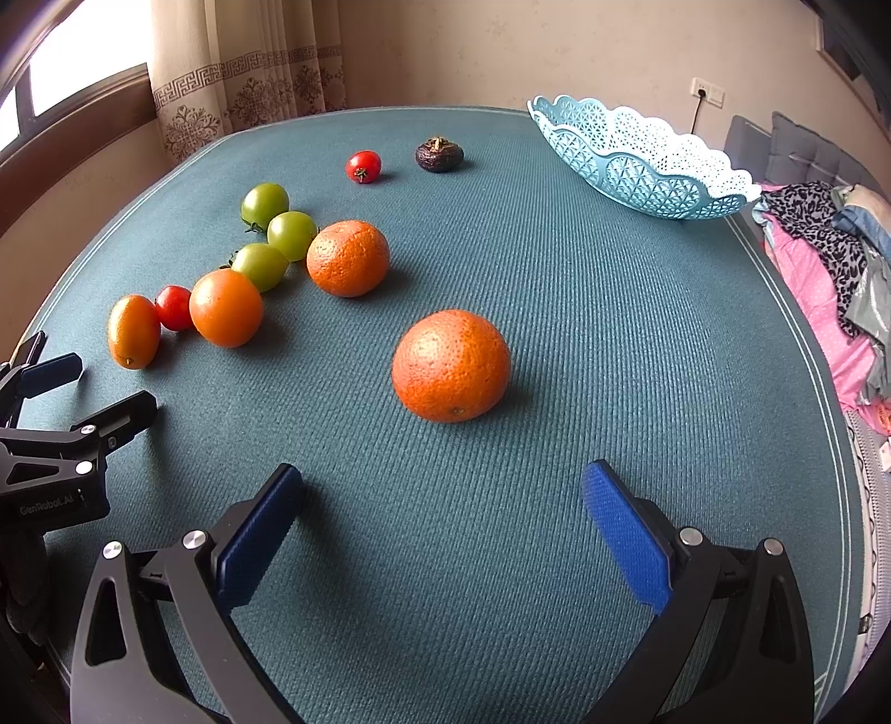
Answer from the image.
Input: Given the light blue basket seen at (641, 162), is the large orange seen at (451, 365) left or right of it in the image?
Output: left
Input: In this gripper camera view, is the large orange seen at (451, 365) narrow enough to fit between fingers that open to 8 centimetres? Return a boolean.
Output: true
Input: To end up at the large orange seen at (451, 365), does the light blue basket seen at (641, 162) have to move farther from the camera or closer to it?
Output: closer
